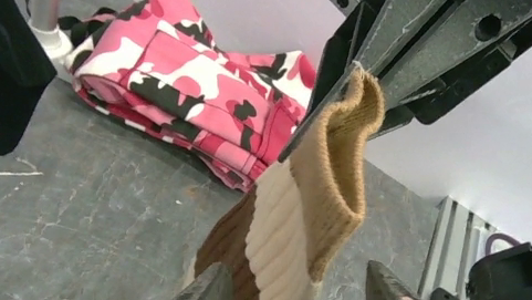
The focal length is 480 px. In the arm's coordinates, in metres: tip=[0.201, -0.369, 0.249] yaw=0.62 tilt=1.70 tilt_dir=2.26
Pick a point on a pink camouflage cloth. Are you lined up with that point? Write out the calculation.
Pink camouflage cloth: at (216, 101)
Where the gripper would land if it went straight down: (297, 273)
Error right in the image ≈ -0.024 m
Error up in the image ≈ 0.354 m
Image right, in the arm's axes = (cos(yaw), sin(yaw)) = (cos(0.62), sin(0.62)) = (0.814, 0.581)
Image up, in the arm's axes = (-sin(yaw), cos(yaw)) = (-0.581, 0.814)
Move = error right × image right + error up × image up = -0.024 × (0.814, 0.581) + 0.354 × (-0.581, 0.814) = (-0.225, 0.274) m
New position = tip + move = (0.201, -0.369) + (-0.225, 0.274) = (-0.024, -0.095) m
Length of the move = √((-0.225)² + 0.274²) = 0.355 m
Lined up (within 0.02 m)? 0.355 ≥ 0.02, so no
